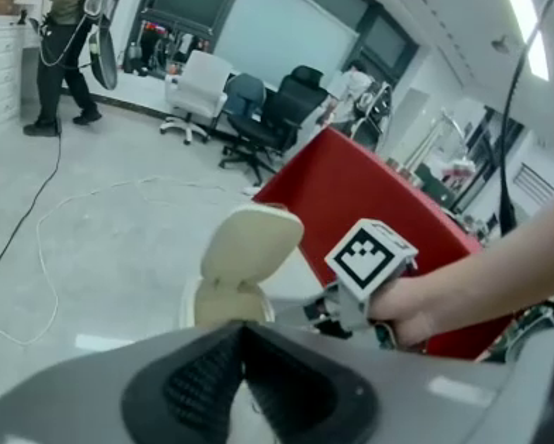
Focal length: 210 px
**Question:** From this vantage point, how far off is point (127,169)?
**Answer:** About 1.141 meters

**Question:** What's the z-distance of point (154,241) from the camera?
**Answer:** About 0.896 meters

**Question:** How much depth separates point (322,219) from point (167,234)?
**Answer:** About 0.437 meters

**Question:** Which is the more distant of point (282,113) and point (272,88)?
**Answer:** Point (272,88)

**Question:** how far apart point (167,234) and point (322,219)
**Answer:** About 0.791 meters

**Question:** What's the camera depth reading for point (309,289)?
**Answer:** About 1.269 meters

